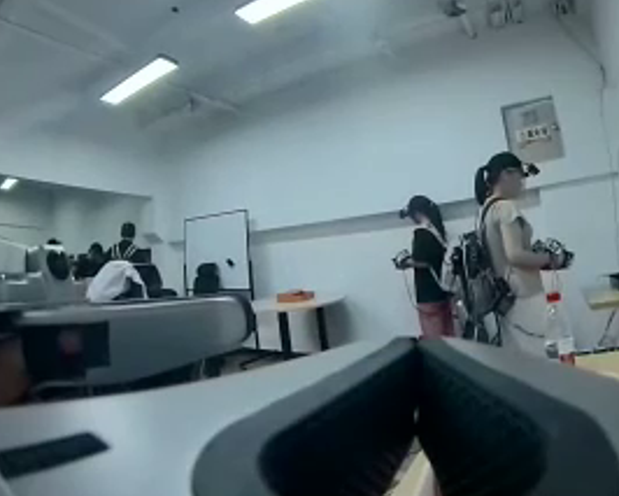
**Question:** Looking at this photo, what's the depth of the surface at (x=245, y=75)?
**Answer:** 12.2 ft

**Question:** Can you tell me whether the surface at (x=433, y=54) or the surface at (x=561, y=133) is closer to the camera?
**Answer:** the surface at (x=561, y=133)

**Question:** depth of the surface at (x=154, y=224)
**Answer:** 17.7 ft

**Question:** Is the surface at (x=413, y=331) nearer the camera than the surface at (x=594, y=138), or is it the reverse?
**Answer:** the surface at (x=594, y=138)

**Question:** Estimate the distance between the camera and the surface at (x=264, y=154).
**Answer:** 13.6 ft

